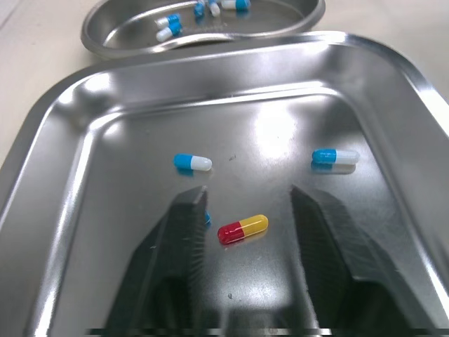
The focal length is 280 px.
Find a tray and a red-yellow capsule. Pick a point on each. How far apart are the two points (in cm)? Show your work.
Tray: at (119, 28), depth ≈ 22.9 cm
Red-yellow capsule: at (240, 229), depth ≈ 12.3 cm
Offset in the image plane ≈ 17.4 cm
Depth offset = 22.9 - 12.3 = 10.6 cm
Total distance = sqrt(offset in the image plane^2 + depth offset^2) = sqrt(17.4^2 + 10.6^2) = 20.4 cm
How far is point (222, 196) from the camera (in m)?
0.14
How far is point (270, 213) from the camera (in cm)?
12.9
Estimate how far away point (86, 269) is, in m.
0.12
